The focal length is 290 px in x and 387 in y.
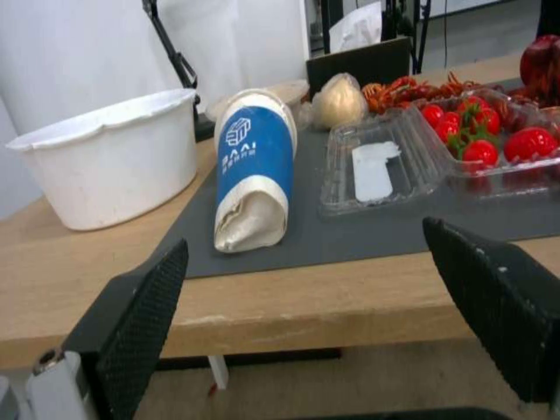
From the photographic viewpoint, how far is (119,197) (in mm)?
338

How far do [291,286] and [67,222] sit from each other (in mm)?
316

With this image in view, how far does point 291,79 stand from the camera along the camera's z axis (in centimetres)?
72.8

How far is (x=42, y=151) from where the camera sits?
300mm

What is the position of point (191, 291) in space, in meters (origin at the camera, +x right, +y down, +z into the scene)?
(-0.069, 0.045, 0.224)

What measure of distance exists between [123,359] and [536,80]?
54.4cm

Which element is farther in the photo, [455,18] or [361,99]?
[455,18]

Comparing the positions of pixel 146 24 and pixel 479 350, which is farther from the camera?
pixel 479 350

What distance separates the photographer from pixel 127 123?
12.13 inches

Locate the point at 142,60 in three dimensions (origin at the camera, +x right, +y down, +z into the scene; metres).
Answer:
(-0.385, -0.331, 0.795)

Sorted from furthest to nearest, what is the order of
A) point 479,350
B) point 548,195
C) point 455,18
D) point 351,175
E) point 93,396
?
point 455,18, point 479,350, point 351,175, point 548,195, point 93,396

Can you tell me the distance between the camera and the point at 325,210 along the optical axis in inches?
10.15

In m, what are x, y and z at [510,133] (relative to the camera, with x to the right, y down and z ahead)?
(0.244, -0.066, 0.296)

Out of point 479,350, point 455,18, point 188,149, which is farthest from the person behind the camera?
point 455,18

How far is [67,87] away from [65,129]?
0.553 meters

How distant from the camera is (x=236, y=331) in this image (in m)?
0.192

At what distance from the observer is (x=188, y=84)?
2.126 feet

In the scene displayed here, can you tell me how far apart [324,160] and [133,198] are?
24.2 centimetres

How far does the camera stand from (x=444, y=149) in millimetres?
244

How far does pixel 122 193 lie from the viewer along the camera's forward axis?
0.338 metres

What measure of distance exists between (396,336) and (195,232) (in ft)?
0.673

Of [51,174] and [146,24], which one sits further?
[146,24]

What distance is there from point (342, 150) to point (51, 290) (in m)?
0.340
